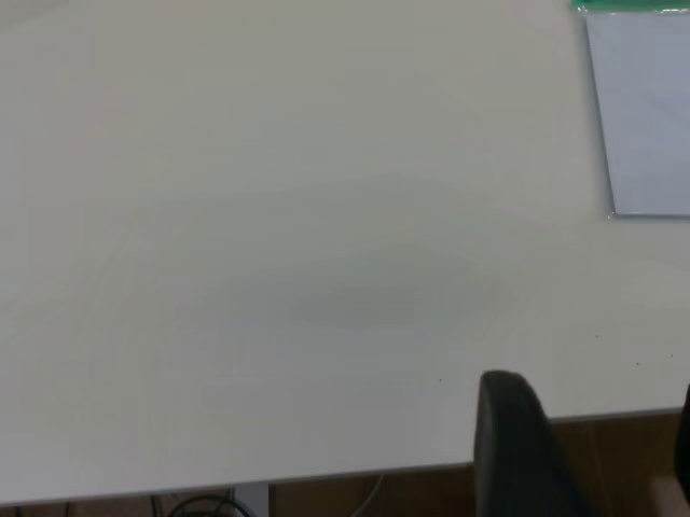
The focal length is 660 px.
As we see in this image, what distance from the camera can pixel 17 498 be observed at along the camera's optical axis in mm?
450

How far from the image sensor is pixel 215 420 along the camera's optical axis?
0.467 m

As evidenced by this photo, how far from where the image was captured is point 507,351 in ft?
1.573

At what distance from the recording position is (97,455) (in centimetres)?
46.0

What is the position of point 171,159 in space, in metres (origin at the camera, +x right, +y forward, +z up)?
(-0.151, 0.557, 0.090)

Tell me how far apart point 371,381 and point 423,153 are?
19.9 centimetres

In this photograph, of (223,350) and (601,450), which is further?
(601,450)

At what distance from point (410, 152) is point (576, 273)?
16.5 centimetres

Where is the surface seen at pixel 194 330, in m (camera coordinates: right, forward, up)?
(-0.118, 0.494, -0.048)

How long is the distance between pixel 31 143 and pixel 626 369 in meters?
0.509

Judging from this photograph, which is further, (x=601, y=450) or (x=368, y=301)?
(x=601, y=450)

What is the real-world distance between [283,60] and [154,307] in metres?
0.253

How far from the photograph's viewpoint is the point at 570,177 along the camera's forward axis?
0.536 m

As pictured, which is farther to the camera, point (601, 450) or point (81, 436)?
point (601, 450)

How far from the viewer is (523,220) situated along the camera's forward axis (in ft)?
1.713

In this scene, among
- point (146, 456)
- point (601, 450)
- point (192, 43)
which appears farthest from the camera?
point (601, 450)

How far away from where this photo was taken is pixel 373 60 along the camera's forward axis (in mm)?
594

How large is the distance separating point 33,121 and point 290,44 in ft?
0.768

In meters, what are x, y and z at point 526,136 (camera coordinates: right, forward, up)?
(0.145, 0.554, 0.109)

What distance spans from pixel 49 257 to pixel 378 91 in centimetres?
30.5

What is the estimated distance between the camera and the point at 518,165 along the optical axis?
21.36 inches

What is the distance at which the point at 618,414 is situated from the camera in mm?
460

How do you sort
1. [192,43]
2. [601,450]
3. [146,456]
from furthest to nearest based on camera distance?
[601,450], [192,43], [146,456]
